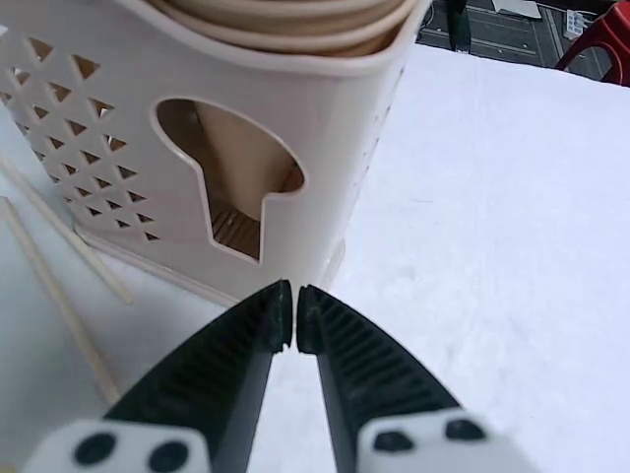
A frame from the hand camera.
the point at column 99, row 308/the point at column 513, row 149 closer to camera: the point at column 99, row 308
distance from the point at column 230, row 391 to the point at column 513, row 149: 29.0 centimeters
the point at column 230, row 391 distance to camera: 9.0 centimeters
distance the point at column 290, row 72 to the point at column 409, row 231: 18.2 centimeters
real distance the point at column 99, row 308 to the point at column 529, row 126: 31.0 centimeters
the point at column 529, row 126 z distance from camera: 33.3 centimeters
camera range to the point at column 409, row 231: 26.7 centimeters
